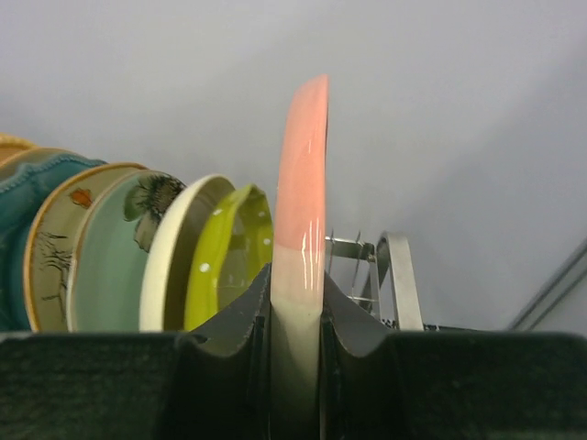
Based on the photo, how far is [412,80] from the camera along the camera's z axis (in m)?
0.431

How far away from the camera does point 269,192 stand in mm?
564

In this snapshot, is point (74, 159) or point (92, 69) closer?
point (74, 159)

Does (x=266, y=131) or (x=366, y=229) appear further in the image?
(x=366, y=229)

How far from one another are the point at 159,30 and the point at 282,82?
0.154m

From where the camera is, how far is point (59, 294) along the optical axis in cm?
23.5

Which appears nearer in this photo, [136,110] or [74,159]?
[74,159]

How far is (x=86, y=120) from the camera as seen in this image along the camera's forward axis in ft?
1.649

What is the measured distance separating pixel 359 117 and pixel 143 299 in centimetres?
35.7

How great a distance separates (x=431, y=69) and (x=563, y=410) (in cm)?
45.9

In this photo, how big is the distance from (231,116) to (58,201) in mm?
285

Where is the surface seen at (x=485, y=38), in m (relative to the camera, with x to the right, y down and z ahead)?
(0.209, -0.206, 0.394)

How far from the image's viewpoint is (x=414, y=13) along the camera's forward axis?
0.385m

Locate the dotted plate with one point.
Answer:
[225,257]

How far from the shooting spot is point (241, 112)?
0.475 metres

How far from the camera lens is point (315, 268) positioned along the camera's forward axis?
0.095 m

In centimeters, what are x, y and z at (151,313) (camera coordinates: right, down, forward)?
(-8.6, 5.3, 21.2)

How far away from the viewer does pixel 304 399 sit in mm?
92

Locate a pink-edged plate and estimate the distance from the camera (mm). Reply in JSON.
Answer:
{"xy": [303, 182], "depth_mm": 98}
